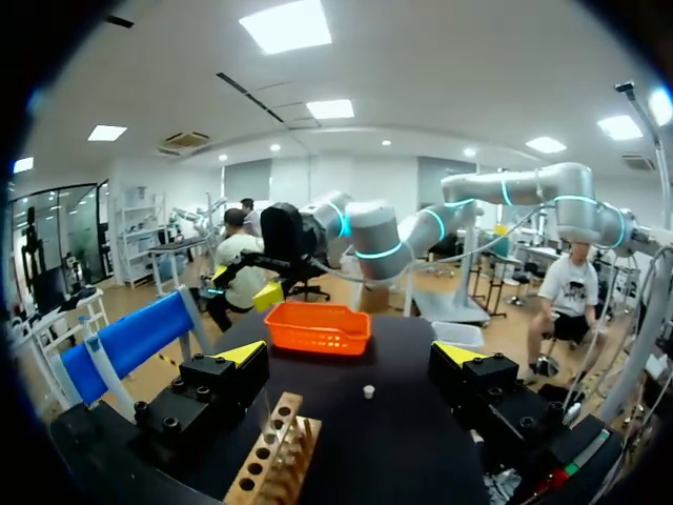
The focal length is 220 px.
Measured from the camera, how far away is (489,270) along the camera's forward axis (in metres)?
3.939

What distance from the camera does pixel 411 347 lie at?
0.615 metres

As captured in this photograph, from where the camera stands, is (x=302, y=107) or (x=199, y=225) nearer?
(x=199, y=225)

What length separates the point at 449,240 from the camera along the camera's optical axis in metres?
3.770

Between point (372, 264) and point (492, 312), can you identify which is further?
point (492, 312)

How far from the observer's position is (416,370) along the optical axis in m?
0.511

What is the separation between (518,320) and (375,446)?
9.119 feet

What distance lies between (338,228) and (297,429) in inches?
16.24

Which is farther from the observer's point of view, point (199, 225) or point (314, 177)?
point (314, 177)

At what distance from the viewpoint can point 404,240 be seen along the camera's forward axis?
484 millimetres

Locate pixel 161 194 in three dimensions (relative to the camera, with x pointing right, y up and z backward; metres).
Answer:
(-4.075, 1.521, -3.475)

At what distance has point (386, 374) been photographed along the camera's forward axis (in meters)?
0.506

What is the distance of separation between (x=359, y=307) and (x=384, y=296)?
0.343m

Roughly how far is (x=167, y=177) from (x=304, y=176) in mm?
3445

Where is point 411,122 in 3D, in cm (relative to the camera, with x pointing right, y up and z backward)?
(108.1, 233.8, -307.0)

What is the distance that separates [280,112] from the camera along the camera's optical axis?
2.625 m

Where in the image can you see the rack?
[276,459]

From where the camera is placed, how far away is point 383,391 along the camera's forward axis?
447 millimetres
